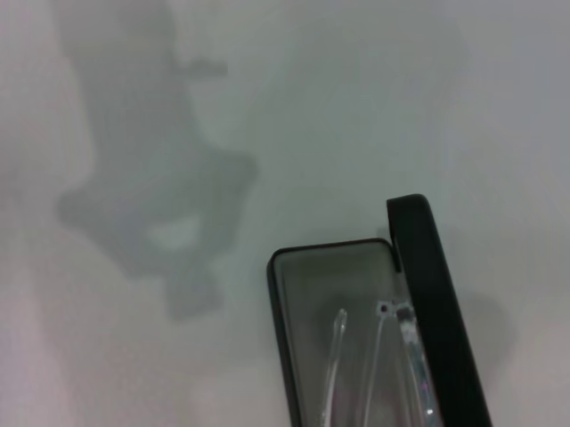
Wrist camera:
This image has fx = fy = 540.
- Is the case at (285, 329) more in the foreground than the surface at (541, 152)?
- Yes
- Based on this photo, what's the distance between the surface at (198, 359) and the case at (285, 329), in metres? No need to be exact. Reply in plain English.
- The Euclidean distance from the surface at (198, 359) to the case at (285, 329) measures 0.04 metres.
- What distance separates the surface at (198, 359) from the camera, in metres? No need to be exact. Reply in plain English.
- The depth of the surface at (198, 359) is 0.25 metres.
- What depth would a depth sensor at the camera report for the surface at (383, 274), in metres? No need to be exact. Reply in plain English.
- Judging by eye, the surface at (383, 274) is 0.28 metres from the camera.
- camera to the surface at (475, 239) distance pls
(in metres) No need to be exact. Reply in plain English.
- Seen from the camera, the surface at (475, 239) lies at a depth of 0.31 metres.
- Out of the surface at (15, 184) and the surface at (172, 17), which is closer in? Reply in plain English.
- Looking at the surface at (15, 184) and the surface at (172, 17), the camera sits closer to the surface at (15, 184).
